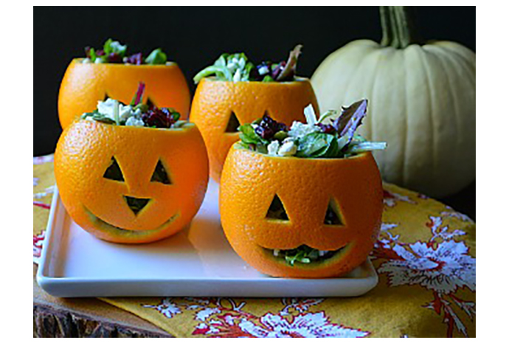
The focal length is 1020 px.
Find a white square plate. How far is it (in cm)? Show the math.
Pixel: (170, 264)
Opposite edges: (43, 252), (376, 282)
Size in pixels = sqrt((376 - 43)^2 + (282 - 252)^2) = 334 px
Actual size: about 17.4 cm
Depth = focal length * actual size / size in pixels = 1020 * 17.4 / 334 = 53.1 cm
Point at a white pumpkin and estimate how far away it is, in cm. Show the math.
Pixel: (409, 104)
Opposite edges: (363, 40), (468, 184)
Size in pixels = sqrt((468 - 363)^2 + (184 - 40)^2) = 178 px
Actual size: about 13.1 cm
Depth = focal length * actual size / size in pixels = 1020 * 13.1 / 178 = 75.1 cm
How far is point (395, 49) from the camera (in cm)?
77.5
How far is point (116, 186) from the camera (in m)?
0.538
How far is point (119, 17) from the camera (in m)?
0.923
